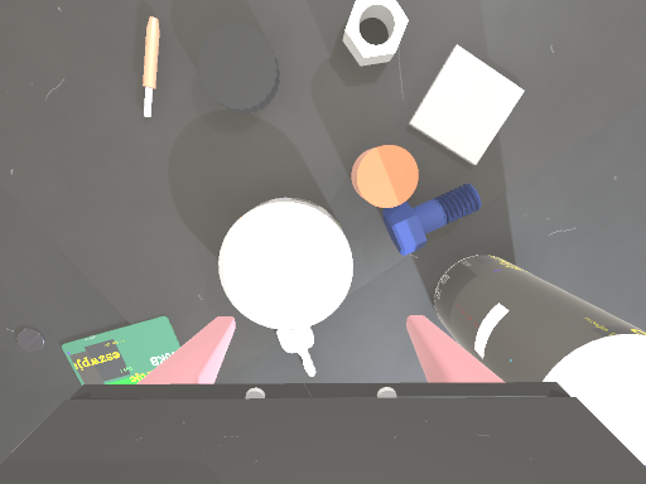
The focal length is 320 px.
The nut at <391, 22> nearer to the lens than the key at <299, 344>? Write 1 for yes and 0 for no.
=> 1
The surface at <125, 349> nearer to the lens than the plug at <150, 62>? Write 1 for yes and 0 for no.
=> 0
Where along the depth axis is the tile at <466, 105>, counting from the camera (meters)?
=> Close to 0.210 m.
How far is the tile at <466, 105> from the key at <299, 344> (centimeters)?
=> Around 20.4 cm, point to point.
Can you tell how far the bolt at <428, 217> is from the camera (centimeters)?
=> Estimated at 20.6 cm.
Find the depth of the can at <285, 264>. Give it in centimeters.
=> About 20.1 cm.
